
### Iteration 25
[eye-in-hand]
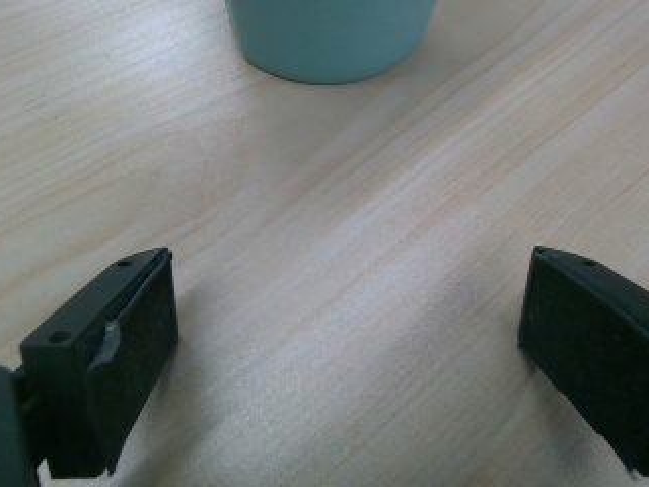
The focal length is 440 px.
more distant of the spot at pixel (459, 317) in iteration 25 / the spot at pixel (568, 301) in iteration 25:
The spot at pixel (459, 317) in iteration 25.
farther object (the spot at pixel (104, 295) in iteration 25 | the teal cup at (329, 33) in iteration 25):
The teal cup at (329, 33) in iteration 25.

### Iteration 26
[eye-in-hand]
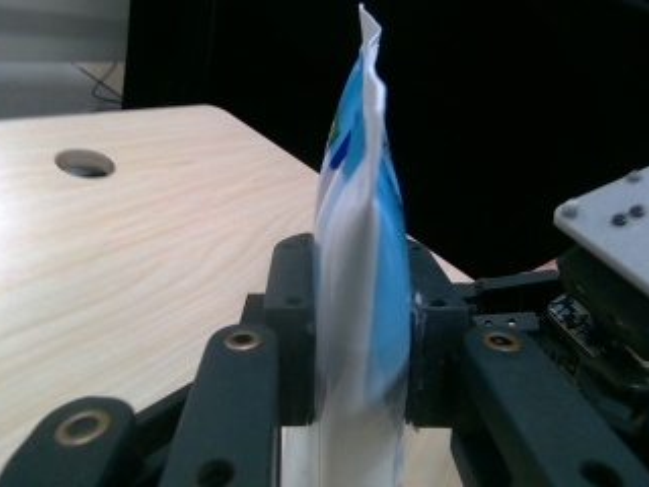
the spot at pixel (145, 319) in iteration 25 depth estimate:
3 inches.

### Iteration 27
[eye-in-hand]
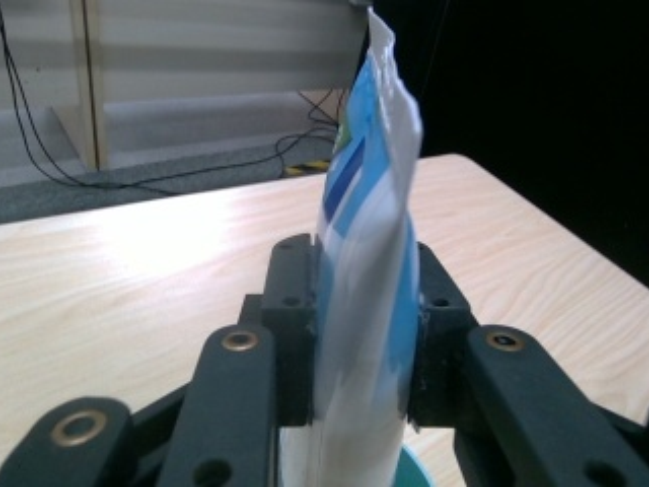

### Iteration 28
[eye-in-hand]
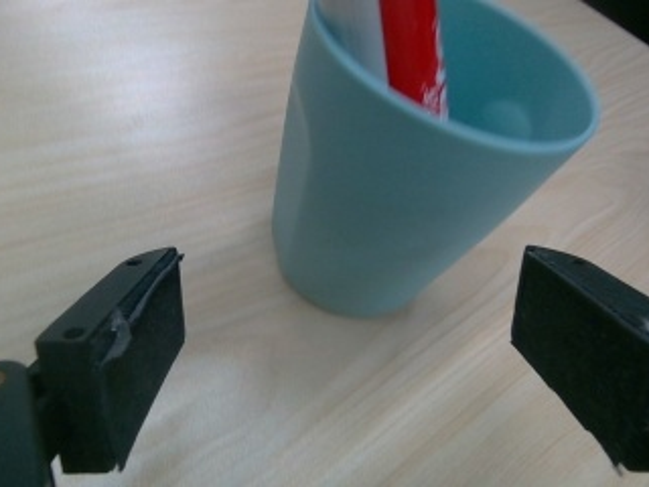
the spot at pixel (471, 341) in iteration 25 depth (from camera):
4 inches.
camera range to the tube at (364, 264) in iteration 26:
3 inches.
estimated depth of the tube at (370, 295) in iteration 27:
3 inches.
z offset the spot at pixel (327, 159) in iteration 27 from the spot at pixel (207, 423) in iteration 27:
75 inches.
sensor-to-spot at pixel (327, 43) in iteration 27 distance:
67 inches.
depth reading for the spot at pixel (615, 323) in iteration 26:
7 inches.
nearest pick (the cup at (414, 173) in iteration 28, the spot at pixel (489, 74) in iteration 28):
The cup at (414, 173) in iteration 28.
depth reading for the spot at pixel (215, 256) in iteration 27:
15 inches.
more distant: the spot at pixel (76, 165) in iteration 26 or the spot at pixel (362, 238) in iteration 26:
The spot at pixel (76, 165) in iteration 26.
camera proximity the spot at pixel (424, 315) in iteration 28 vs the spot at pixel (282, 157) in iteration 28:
The spot at pixel (282, 157) in iteration 28.
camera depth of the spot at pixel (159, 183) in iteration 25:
5 inches.
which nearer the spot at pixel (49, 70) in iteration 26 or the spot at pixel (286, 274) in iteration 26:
The spot at pixel (286, 274) in iteration 26.
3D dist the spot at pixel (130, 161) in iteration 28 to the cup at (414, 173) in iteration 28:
6 inches.
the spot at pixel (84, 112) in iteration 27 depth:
51 inches.
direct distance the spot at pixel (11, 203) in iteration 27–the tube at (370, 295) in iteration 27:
57 inches.
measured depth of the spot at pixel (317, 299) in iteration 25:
4 inches.
